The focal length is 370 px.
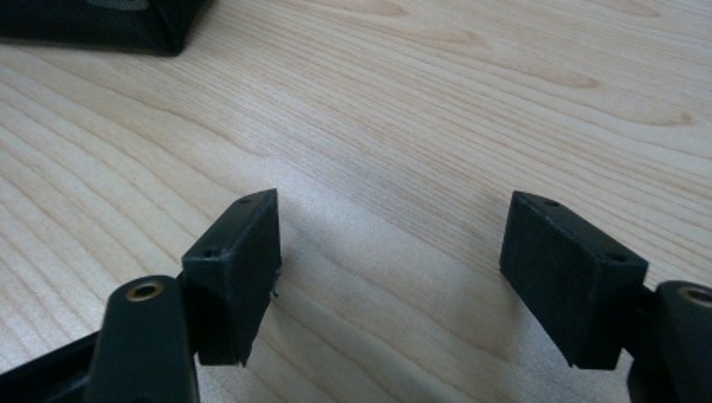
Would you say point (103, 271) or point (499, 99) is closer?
point (103, 271)

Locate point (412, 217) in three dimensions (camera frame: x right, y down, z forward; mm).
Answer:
(18, 5, 113)

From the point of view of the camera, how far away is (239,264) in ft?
0.21

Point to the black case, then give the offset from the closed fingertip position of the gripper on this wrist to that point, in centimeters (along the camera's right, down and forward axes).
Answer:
(103, 22), offset (-10.5, -7.5, 2.6)

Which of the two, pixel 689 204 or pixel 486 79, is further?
pixel 486 79

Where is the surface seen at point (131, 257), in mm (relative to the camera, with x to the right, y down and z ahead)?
(-66, 17, 107)

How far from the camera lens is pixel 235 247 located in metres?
0.06

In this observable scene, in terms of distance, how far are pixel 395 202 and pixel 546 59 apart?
92 mm

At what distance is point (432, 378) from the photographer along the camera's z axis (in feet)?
0.30

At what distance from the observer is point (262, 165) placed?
0.403ft

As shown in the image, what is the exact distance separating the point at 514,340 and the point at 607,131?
8.4cm

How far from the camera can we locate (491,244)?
0.357 feet

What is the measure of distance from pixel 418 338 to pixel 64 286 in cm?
10.1

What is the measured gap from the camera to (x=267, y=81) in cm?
14.2

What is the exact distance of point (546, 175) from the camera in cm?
12.0

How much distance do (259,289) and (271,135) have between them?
2.73 inches

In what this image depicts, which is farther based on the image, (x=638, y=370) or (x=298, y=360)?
(x=298, y=360)

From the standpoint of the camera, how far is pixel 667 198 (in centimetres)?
11.5
